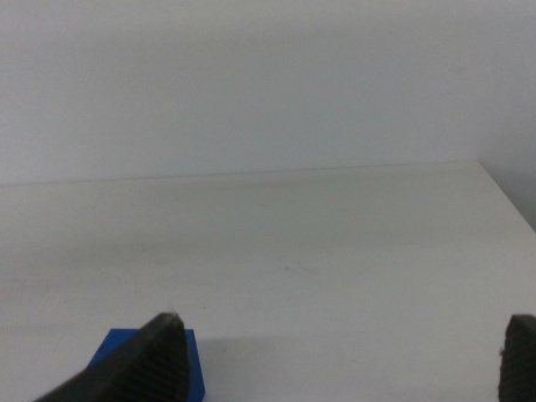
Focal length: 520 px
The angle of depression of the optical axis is 25 degrees.
